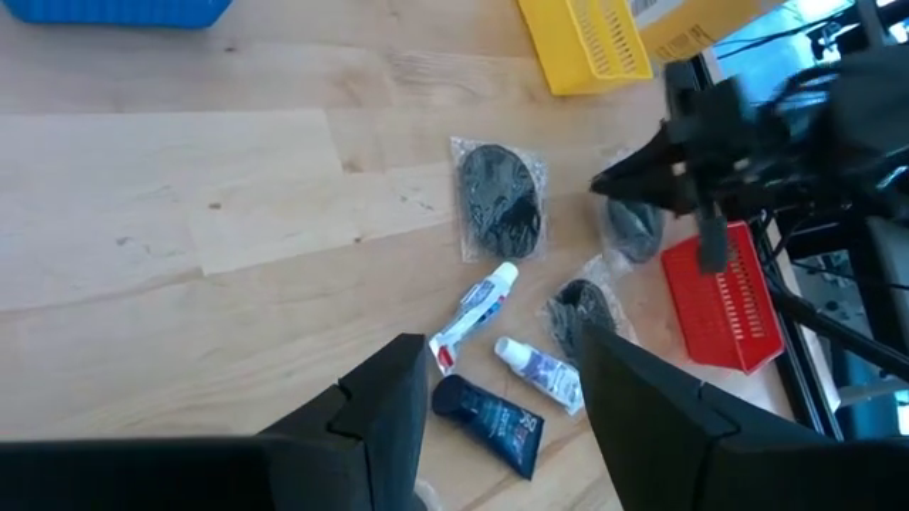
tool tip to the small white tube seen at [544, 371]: 24.7 centimetres
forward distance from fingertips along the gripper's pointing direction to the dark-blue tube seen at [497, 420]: 15.3 centimetres
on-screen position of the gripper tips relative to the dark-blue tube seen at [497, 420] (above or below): above
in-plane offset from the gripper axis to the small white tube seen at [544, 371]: right: 5.3 centimetres and down: 13.9 centimetres
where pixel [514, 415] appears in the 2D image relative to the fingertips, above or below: below
